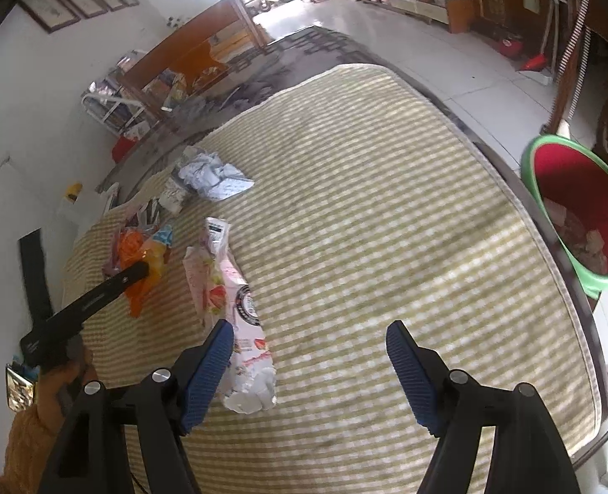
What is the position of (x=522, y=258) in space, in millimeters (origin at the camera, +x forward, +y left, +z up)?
(152, -174, -7)

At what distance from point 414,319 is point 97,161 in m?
1.161

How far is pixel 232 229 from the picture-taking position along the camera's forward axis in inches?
11.30

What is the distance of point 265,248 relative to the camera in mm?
257

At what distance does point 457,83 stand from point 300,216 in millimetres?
1661

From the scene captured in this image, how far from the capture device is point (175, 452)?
0.043 meters

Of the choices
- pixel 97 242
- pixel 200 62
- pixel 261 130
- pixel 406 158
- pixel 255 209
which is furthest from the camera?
pixel 200 62

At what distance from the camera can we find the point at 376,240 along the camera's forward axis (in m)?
0.213

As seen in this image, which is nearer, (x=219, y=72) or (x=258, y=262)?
(x=258, y=262)

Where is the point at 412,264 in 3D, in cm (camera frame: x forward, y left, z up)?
(19.3, -8.6, -1.3)

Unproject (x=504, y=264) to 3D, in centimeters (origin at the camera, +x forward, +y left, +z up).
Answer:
(15.8, -15.7, -1.1)

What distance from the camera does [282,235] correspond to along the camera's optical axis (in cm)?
25.4

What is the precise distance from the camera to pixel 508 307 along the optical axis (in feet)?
0.478

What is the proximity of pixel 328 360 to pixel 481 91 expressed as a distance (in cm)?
172.6

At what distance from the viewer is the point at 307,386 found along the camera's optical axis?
188 mm

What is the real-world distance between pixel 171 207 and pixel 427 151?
318 mm

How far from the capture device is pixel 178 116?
54.7 centimetres

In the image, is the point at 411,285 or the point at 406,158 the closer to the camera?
the point at 411,285

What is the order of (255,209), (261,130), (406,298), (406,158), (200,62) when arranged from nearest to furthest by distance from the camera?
1. (406,298)
2. (406,158)
3. (255,209)
4. (261,130)
5. (200,62)

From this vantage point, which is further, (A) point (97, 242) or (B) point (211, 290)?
(A) point (97, 242)

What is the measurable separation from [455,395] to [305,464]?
0.172 metres

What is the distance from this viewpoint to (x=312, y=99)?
1.078 ft

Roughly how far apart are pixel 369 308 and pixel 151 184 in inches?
17.82
